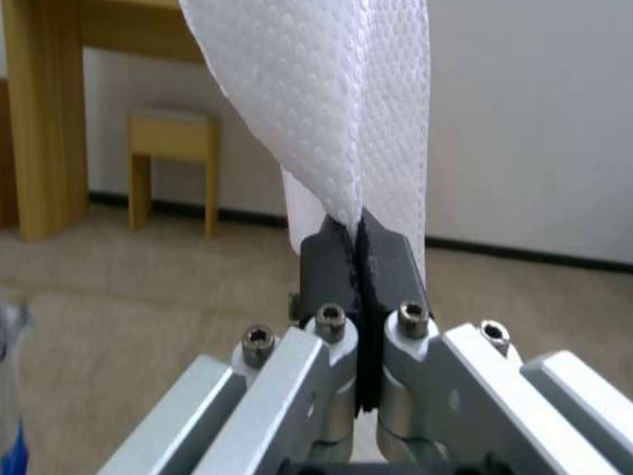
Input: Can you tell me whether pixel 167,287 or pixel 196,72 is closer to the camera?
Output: pixel 167,287
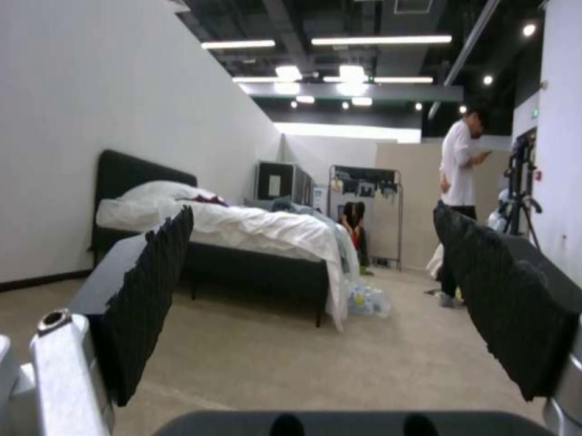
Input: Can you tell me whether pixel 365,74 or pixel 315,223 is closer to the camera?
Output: pixel 315,223
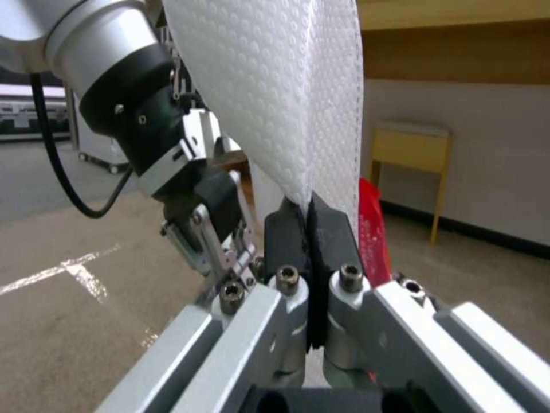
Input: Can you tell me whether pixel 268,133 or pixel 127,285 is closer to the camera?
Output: pixel 268,133
